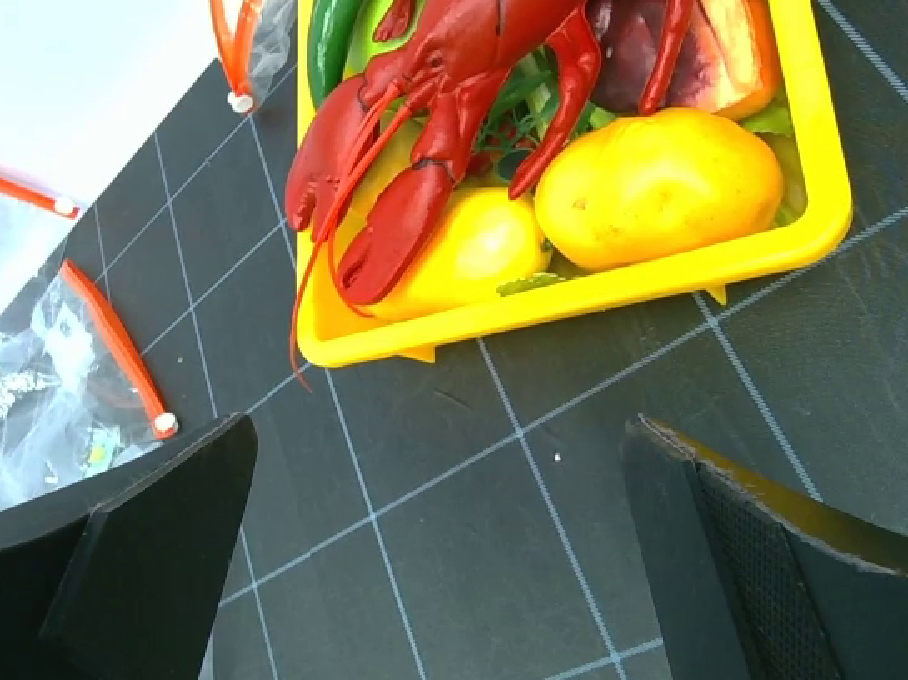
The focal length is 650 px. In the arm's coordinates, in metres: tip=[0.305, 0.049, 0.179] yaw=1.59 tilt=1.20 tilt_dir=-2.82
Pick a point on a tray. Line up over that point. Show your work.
Tray: at (472, 315)
Spot straight below the gripper: (671, 472)
Gap right in the picture ≈ -0.058 m
Gap up in the picture ≈ 0.063 m
Picture right, in the arm's axes = (cos(yaw), sin(yaw)) = (cos(1.59), sin(1.59)) = (-0.019, 1.000)
Picture up, in the arm's axes = (-sin(yaw), cos(yaw)) = (-1.000, -0.019)
Move = gap right · picture right + gap up · picture up = -0.058 · (-0.019, 1.000) + 0.063 · (-1.000, -0.019) = (-0.062, -0.059) m
New position = tip + move = (0.305, 0.049) + (-0.062, -0.059) = (0.243, -0.010) m
Length of the move = √((-0.062)² + (-0.059)²) = 0.086 m
Already lined up (within 0.02 m)? 0.086 ≥ 0.02, so no
